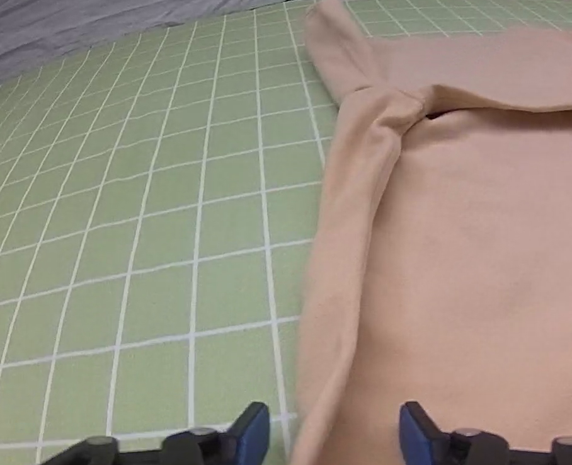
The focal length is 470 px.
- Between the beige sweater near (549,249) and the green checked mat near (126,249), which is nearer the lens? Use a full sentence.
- Between the green checked mat near (126,249) and the beige sweater near (549,249), the lens is nearest to the beige sweater.
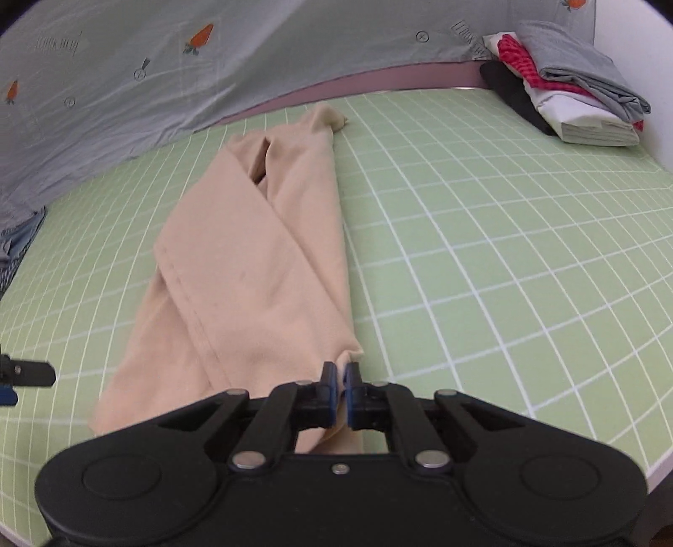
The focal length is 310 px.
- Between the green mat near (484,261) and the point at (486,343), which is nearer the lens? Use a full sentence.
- Between the point at (486,343) and the green mat near (484,261), the lens is nearest to the point at (486,343).
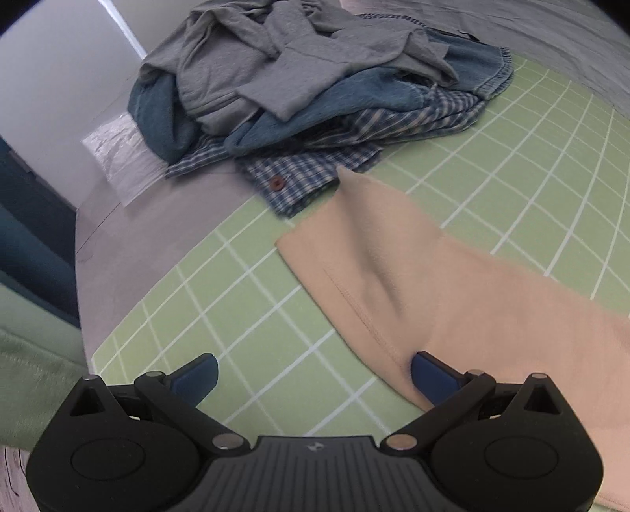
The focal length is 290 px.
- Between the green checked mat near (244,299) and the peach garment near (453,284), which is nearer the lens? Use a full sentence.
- Between the peach garment near (453,284) and the green checked mat near (244,299), the lens is nearest to the peach garment.
